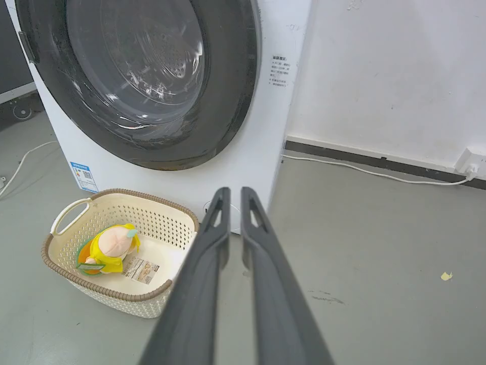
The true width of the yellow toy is 99 millimeters.
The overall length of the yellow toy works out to 141 millimeters.
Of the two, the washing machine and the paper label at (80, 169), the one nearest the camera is the washing machine.
